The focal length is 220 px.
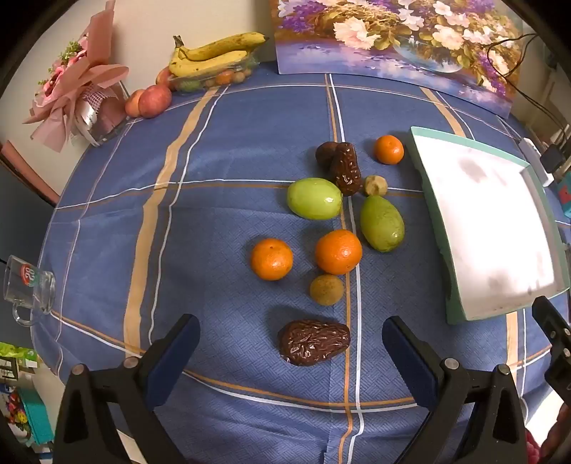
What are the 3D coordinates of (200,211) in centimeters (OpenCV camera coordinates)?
(-9.8, -4.3, 22.4)

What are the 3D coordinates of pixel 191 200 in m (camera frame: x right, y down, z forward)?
(-0.112, -0.058, 0.231)

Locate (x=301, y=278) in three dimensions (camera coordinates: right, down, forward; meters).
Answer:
(0.011, 0.024, 0.190)

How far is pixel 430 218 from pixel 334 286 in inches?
5.29

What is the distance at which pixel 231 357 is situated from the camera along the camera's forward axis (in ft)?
0.55

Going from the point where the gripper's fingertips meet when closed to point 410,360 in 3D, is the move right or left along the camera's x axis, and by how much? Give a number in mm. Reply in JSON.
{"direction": "right", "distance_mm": 51}

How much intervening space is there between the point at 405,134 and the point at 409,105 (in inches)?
3.73

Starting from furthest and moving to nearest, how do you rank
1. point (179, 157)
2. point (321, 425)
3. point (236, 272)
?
point (179, 157) → point (236, 272) → point (321, 425)

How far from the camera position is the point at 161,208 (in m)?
0.23

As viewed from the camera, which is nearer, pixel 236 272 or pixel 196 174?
pixel 236 272

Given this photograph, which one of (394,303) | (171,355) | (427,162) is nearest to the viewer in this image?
(171,355)

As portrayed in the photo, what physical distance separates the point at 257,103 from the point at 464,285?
14.67 inches

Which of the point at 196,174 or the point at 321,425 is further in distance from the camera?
the point at 196,174

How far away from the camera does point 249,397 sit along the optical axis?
0.15 m

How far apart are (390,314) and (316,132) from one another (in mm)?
229

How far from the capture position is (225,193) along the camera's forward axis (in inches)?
9.02

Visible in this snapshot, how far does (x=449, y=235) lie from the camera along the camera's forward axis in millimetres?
187

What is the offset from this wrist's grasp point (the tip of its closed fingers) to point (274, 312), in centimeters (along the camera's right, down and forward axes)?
(-1.2, 1.8, 5.0)

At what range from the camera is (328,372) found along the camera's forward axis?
157 mm

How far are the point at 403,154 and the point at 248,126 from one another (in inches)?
8.11

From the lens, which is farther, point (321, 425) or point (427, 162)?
point (427, 162)

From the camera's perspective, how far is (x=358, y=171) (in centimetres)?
18.8

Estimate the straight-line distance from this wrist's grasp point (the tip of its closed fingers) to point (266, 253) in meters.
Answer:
0.06

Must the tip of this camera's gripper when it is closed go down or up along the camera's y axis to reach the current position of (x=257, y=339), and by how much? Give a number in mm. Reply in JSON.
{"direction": "down", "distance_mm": 40}

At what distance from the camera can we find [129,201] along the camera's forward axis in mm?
246

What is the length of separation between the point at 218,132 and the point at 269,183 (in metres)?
0.13

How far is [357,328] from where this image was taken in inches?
6.67
